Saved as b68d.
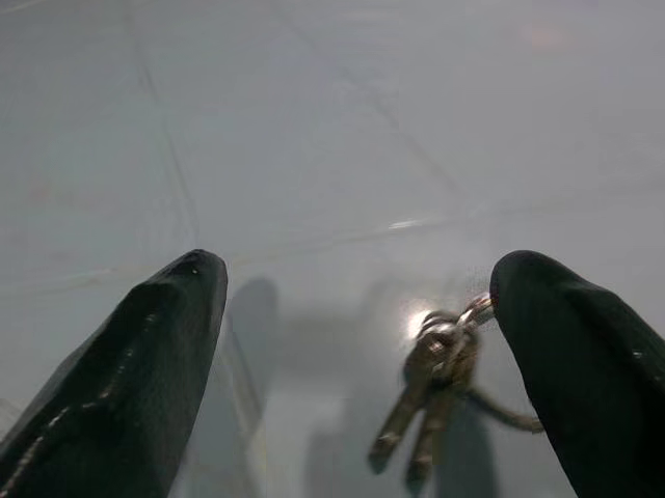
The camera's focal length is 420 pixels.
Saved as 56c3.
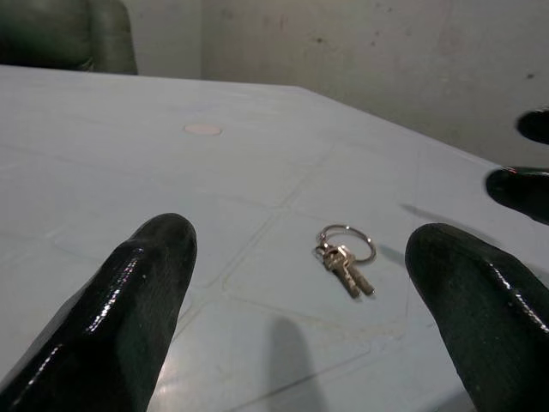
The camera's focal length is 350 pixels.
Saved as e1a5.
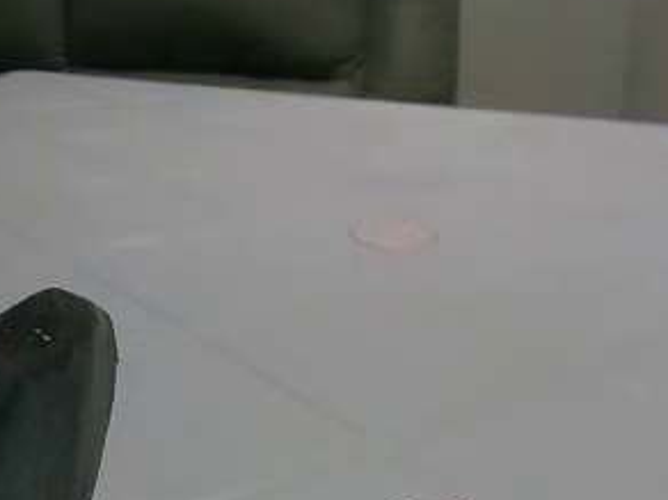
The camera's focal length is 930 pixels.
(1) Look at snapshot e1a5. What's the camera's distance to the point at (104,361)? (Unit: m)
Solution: 0.100m
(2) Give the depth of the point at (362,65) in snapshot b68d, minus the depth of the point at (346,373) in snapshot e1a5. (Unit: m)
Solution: -0.108m
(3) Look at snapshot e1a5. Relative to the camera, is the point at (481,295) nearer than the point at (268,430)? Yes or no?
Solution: No
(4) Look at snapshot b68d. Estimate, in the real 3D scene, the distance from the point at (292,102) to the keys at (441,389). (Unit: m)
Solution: 0.169m
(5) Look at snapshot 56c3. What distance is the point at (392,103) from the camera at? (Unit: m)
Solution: 0.844m
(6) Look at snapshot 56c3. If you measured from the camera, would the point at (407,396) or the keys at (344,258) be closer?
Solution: The point at (407,396)
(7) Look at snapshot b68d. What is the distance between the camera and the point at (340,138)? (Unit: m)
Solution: 0.204m
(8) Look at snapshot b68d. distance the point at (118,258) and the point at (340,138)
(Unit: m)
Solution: 0.112m
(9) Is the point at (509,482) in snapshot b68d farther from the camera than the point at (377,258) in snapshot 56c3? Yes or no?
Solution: No
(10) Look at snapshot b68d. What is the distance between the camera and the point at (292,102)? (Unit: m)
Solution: 0.227m
